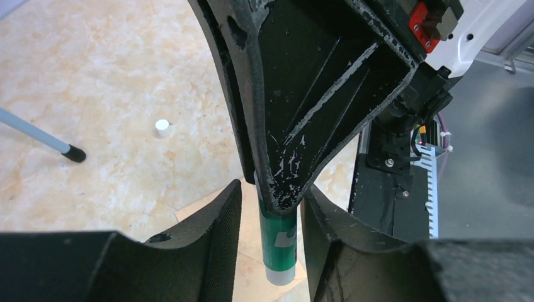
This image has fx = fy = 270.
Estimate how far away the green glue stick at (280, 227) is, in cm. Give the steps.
Real size ≈ 1.7 cm
Edges: (261, 229), (296, 226)
Size in the image = √((296 - 261)² + (229 - 226)²) = 35 px
Depth = focal length × real size / size in the image = 270 × 1.7 / 35 = 13.1 cm
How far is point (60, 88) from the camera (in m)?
0.450
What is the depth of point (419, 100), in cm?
36.1
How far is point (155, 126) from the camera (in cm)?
43.4
